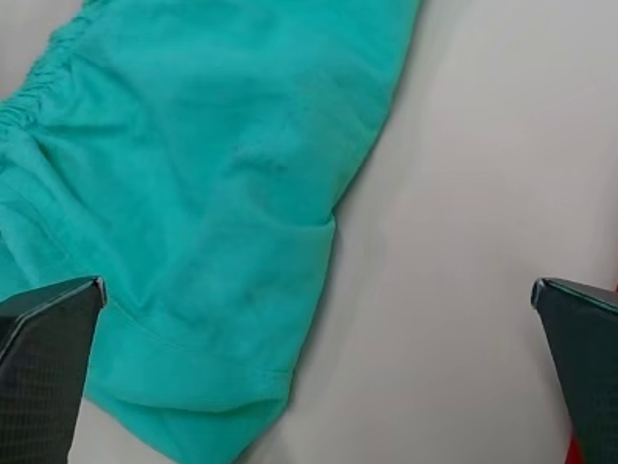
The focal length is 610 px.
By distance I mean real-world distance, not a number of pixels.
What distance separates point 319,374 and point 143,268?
61 millimetres

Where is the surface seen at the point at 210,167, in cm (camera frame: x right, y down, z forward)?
(-2.9, -1.9, 17.7)

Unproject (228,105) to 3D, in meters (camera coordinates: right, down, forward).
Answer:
(-0.024, -0.037, 0.177)

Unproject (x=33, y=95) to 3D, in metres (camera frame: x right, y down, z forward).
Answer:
(-0.107, -0.053, 0.234)

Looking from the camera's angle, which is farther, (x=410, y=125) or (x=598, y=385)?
(x=410, y=125)

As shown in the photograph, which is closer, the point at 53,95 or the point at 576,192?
the point at 576,192

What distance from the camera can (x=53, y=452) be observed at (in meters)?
0.079

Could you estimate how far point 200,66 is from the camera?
0.606 feet

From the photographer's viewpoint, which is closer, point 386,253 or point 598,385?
point 598,385

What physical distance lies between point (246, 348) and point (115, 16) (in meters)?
0.139

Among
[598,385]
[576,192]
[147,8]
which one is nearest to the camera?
[598,385]

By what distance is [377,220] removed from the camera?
0.547ft

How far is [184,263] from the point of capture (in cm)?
16.5

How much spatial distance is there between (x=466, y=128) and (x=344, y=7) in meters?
0.051

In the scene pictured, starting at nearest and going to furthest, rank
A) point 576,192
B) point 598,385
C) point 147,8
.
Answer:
1. point 598,385
2. point 576,192
3. point 147,8

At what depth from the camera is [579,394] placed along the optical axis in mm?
93

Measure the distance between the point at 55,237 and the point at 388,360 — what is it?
118mm

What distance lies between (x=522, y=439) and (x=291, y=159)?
84 millimetres

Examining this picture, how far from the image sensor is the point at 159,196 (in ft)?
0.612

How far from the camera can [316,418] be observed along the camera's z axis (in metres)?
0.152

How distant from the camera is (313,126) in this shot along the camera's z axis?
163 mm

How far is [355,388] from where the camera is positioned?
14.9 centimetres

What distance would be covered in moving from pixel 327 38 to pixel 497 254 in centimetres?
7.8
